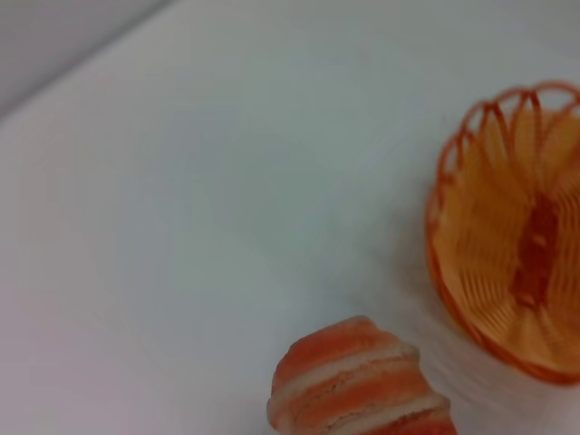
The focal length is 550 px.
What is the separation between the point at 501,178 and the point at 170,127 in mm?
205

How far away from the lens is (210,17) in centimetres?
42.5

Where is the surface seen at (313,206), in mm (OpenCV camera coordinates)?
(17, -8, 324)

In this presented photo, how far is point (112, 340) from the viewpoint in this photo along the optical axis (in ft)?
0.898

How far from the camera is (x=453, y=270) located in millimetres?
283

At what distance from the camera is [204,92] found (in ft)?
1.236

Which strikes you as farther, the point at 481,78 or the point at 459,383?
the point at 481,78

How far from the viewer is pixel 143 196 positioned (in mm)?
325

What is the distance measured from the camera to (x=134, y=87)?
37.8cm

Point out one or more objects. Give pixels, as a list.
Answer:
- bread [358, 381]

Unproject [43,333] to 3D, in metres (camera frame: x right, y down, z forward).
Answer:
(-0.118, 0.056, 0.274)

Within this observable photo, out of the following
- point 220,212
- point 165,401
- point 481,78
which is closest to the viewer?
point 165,401

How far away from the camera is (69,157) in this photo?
0.341 metres

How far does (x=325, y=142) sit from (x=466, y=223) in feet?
0.332

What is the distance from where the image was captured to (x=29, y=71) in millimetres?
370

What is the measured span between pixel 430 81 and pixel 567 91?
9.3cm

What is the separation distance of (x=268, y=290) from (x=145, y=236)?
0.077 meters

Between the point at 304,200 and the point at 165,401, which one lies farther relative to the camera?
the point at 304,200
